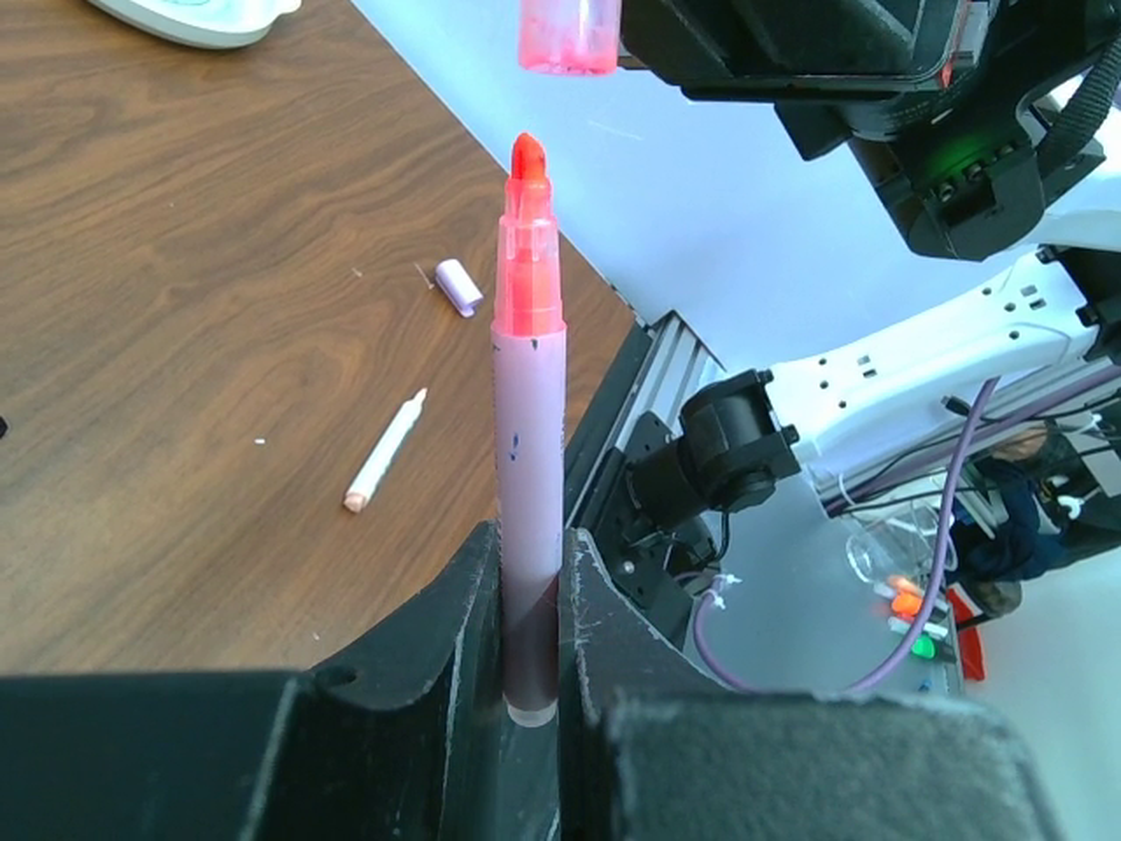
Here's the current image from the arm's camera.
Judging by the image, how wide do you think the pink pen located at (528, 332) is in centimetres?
1.0 centimetres
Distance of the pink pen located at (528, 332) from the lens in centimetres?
9.6 centimetres
